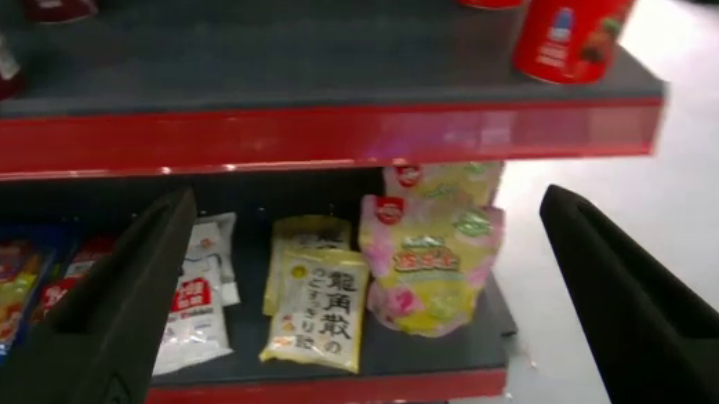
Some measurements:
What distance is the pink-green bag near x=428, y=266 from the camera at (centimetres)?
58.7 centimetres.
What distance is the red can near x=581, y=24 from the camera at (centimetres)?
30.1 centimetres.
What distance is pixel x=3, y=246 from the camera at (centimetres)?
67.9 centimetres.
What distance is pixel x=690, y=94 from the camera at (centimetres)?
224.0 centimetres.
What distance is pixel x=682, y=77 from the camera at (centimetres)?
230.8 centimetres.
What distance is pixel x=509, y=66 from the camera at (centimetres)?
34.4 centimetres.
